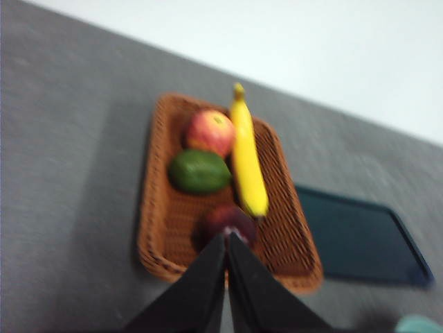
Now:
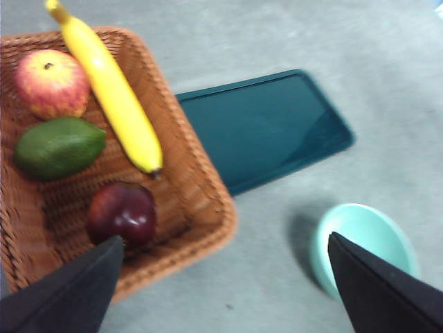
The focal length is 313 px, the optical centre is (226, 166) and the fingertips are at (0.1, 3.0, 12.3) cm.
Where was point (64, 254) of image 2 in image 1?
[167, 247]
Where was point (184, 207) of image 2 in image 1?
[269, 257]
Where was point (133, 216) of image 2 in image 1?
[239, 233]
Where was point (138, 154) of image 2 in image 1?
[251, 198]
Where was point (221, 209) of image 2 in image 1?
[309, 263]
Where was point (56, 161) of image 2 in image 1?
[197, 176]
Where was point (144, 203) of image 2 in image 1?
[250, 228]
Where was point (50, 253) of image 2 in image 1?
[161, 241]
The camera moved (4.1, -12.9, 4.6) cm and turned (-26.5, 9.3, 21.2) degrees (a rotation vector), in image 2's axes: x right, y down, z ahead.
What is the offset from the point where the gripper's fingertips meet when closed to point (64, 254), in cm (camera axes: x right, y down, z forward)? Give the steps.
In image 1: (167, 247)
Lens distortion: small
Without the rotation = (167, 247) rotated by (26.5, -9.3, -21.2) degrees = (122, 129)
Parallax in y = 129 − 254 = -125 px
Pixels from centre = 129 − 166 = -37 px
Depth = (focal length × move down − pixels from centre × move ahead) ÷ parallax = (313 × (-12.9) − (-37) × 4.6) ÷ (-125) = (-4037.7 − (-170.2)) ÷ (-125) = -3867.5 ÷ (-125) = 30.9 cm
Right of the camera ≈ -15.8 cm
Down from the camera ≈ 8.6 cm
From the fingertips = (right, down, depth) − fingertips = (-15.8, 8.6, 30.9) − (0.1, 3.0, 12.3) = (-15.9, 5.6, 18.6) cm
Between the fingers? no
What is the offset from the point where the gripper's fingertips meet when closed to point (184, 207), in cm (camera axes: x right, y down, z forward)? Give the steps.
In image 1: (269, 257)
Lens distortion: small
Without the rotation = (269, 257) rotated by (26.5, -9.3, -21.2) degrees = (220, 100)
Parallax in y = 100 − 207 = -107 px
Pixels from centre = 100 − 166 = -66 px
Depth = (focal length × move down − pixels from centre × move ahead) ÷ parallax = (313 × (-12.9) − (-66) × 4.6) ÷ (-107) = (-4037.7 − (-303.6)) ÷ (-107) = -3734.1 ÷ (-107) = 34.9 cm
Right of the camera = (x − centre x) × depth ÷ focal length = (184 − 226) × 34.9 ÷ 313 = -4.7 cm
Down from the camera = (y − centre y) × depth ÷ focal length = (207 − 166) × 34.9 ÷ 313 = 4.6 cm
From the fingertips = (right, down, depth) − fingertips = (-4.7, 4.6, 34.9) − (0.1, 3.0, 12.3) = (-4.8, 1.6, 22.6) cm
Between the fingers? no
